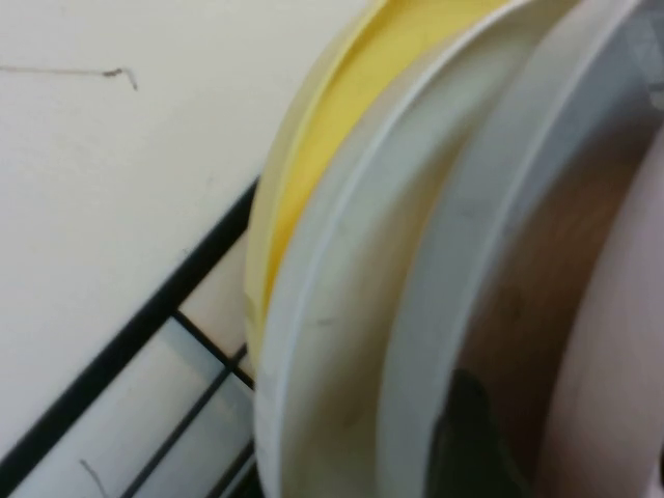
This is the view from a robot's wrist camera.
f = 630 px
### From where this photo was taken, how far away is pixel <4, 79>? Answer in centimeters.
18.6 cm

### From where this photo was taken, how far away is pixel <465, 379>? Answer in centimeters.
10.6 cm

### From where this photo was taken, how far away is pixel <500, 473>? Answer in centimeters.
7.9 cm

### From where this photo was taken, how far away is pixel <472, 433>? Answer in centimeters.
8.8 cm

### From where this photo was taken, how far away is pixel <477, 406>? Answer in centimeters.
9.7 cm

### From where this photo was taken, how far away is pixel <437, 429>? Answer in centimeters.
9.2 cm

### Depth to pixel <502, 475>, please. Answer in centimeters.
7.9 cm

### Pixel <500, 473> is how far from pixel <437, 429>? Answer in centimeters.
1.4 cm

